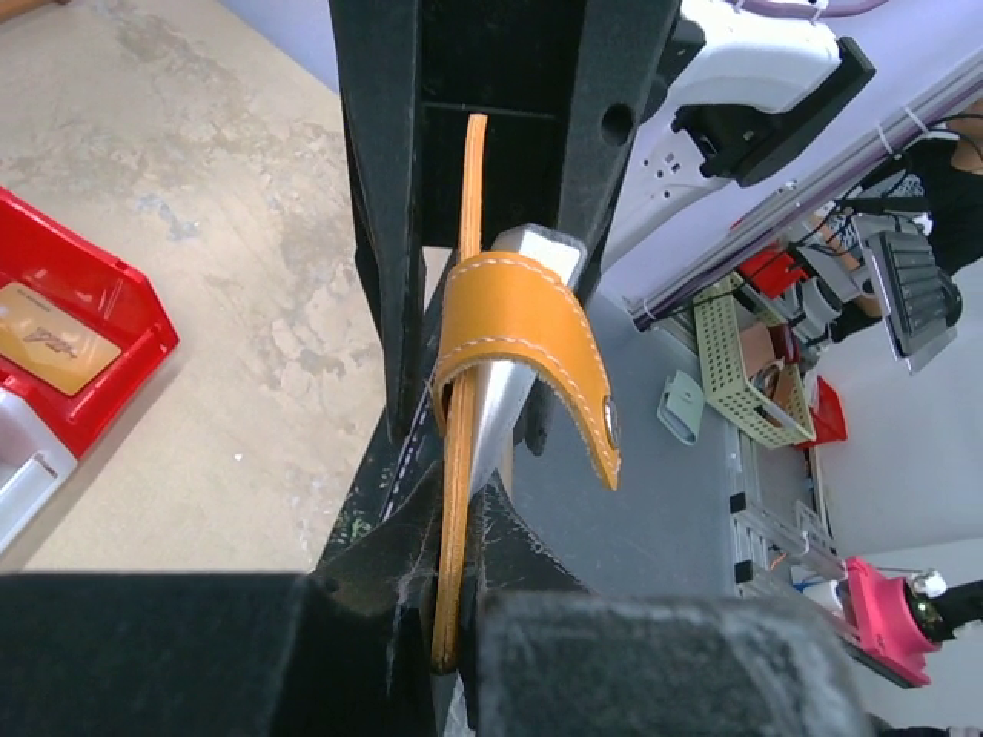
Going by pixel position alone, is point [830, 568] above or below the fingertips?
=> Below.
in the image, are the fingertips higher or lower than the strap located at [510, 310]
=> Lower.
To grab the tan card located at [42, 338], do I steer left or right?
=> left
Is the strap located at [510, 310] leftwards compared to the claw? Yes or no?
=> No.
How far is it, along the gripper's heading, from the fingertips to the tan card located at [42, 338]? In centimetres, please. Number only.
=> 23.2
